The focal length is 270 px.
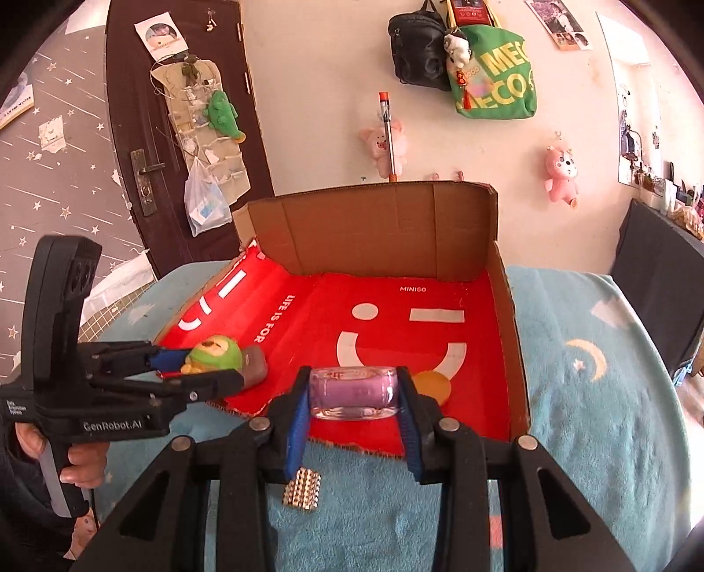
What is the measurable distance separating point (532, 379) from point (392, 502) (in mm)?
170

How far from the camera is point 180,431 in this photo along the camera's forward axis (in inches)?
8.67

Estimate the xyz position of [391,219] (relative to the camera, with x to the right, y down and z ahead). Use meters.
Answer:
(0.050, -0.110, 0.333)

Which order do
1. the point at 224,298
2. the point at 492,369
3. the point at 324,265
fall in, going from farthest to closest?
the point at 324,265, the point at 224,298, the point at 492,369

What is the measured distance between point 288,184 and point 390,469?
1437mm

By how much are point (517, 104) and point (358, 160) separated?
74.8 centimetres

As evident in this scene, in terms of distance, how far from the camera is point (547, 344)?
0.240 m

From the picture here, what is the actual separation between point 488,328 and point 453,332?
40 millimetres

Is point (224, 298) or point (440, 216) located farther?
point (224, 298)

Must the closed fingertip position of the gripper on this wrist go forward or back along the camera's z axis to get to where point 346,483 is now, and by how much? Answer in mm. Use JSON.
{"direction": "forward", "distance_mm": 43}

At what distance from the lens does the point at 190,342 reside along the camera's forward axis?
0.293 m

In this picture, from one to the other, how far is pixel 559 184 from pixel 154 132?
156.7cm

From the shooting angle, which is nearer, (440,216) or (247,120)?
(440,216)

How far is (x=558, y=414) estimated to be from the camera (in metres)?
0.174

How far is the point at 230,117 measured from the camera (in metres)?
0.845

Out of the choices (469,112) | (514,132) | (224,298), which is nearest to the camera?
(224,298)

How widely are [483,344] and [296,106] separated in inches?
52.53

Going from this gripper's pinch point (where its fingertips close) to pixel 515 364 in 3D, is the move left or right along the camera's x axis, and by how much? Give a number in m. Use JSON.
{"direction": "right", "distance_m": 0.112}

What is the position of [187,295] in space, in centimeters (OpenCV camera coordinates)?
(-33.1, -1.9, 46.7)

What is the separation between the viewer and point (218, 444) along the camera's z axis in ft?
0.237

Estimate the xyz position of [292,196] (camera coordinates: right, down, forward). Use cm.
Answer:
(-8.4, -15.3, 35.1)

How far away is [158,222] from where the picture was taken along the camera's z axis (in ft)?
2.581

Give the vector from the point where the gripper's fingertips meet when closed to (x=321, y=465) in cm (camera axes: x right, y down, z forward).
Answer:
(-2.6, 9.1, 5.8)

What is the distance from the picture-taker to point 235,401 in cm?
24.3

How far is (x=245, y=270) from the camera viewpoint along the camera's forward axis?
395 millimetres

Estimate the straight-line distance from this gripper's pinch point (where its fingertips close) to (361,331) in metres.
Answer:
0.174
